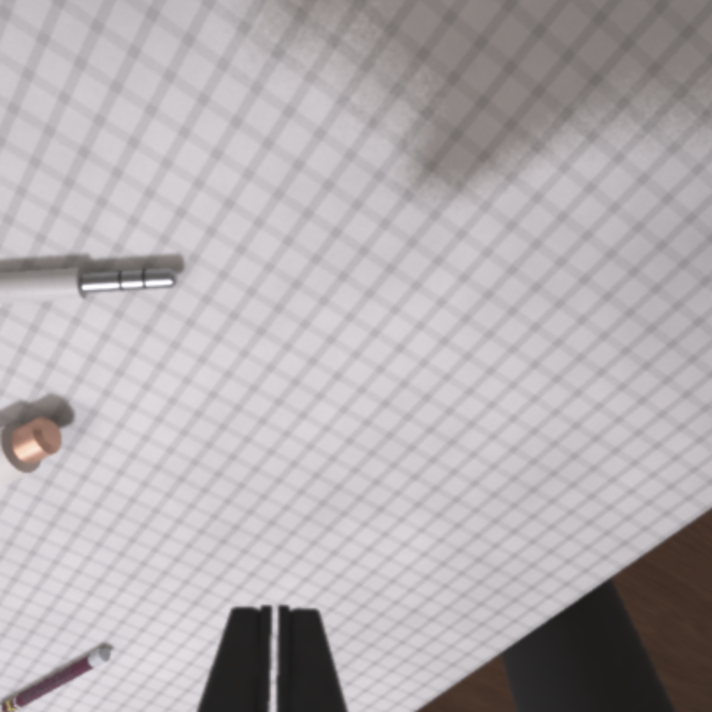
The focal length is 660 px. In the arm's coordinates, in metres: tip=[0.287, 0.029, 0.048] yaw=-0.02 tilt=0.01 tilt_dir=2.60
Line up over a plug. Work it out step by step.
Plug: pixel (62, 283)
Spot straight below the gripper: (285, 342)
Gap right in the image ≈ -0.070 m
Gap up in the image ≈ 0.025 m
Image right, in the arm's axes = (cos(yaw), sin(yaw)) = (cos(-0.02), sin(-0.02)) = (1.000, -0.020)
Image up, in the arm's axes = (-sin(yaw), cos(yaw)) = (0.020, 1.000)
Move = gap right * image right + gap up * image up = -0.070 * (1.000, -0.020) + 0.025 * (0.020, 1.000) = (-0.070, 0.026) m
Goal = tip + move = (0.287, 0.029) + (-0.070, 0.026) = (0.217, 0.055) m
Distance to move = sqrt((-0.070)^2 + 0.026^2) = 0.075 m
Already lined up (within 0.02 m)? 0.075 >= 0.02, so no
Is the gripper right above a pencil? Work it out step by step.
Pencil: pixel (51, 682)
Spot straight below the gripper: (285, 342)
Gap right in the image ≈ -0.111 m
Gap up in the image ≈ -0.200 m
Image right, in the arm's axes = (cos(yaw), sin(yaw)) = (cos(-0.02), sin(-0.02)) = (1.000, -0.020)
Image up, in the arm's axes = (-sin(yaw), cos(yaw)) = (0.020, 1.000)
Move = gap right * image right + gap up * image up = -0.111 * (1.000, -0.020) + (-0.200) * (0.020, 1.000) = (-0.115, -0.198) m
Goal = tip + move = (0.287, 0.029) + (-0.115, -0.198) = (0.172, -0.169) m
Distance to move = sqrt((-0.115)^2 + (-0.198)^2) = 0.229 m
Lined up (within 0.02 m)? 0.229 >= 0.02, so no
